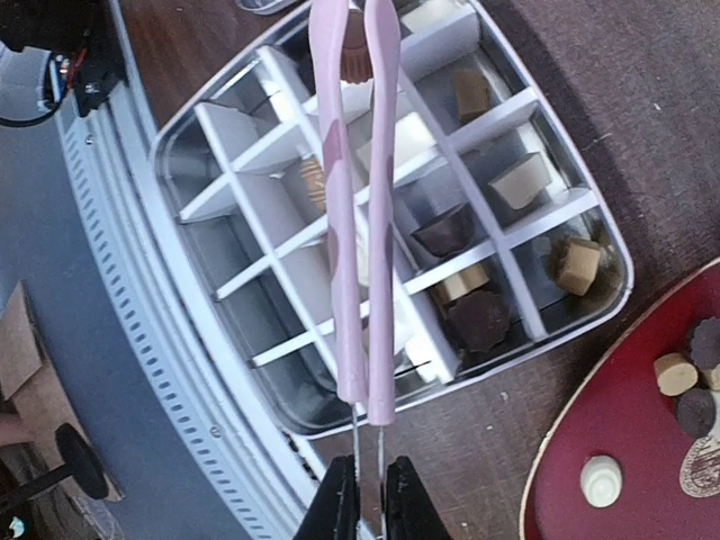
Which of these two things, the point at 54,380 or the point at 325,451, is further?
the point at 54,380

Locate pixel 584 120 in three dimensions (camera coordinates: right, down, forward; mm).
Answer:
(113, -76, 166)

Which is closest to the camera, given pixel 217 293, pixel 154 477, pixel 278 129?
pixel 278 129

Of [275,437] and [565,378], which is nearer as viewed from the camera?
[565,378]

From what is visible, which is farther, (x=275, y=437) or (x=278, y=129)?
(x=275, y=437)

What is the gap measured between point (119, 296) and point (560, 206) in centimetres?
32.8

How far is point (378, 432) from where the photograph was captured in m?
0.230

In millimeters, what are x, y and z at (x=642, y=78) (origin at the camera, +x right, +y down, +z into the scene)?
(149, -101, 150)

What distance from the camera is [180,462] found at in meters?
0.297

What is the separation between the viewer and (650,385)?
0.170 metres

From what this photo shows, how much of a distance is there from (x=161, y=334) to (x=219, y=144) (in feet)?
0.580

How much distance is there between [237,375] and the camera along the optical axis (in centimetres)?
25.7

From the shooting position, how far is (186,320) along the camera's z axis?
0.865 ft

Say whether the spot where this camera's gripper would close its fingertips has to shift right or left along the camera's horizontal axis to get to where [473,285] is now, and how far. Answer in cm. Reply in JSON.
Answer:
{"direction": "right", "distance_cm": 4.8}

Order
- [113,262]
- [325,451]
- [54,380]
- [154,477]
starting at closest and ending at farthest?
[325,451] < [113,262] < [154,477] < [54,380]

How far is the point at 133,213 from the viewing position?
26.4cm

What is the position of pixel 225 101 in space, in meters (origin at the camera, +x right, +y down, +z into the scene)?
(-0.076, -0.089, 0.184)

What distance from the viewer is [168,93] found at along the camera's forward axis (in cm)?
24.0

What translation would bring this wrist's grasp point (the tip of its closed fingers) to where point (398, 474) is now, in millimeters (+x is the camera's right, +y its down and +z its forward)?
(6, -7, -13)

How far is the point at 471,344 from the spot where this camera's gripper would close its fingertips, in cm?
9.4

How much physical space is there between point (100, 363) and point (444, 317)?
339mm

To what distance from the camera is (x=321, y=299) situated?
18.7cm

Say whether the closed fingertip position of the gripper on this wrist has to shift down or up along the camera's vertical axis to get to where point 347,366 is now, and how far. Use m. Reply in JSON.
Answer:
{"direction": "up", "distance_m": 0.033}

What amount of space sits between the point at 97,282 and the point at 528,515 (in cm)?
38.9

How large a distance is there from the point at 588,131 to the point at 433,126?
93mm

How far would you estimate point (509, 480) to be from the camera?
209mm

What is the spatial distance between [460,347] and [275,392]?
0.100 metres
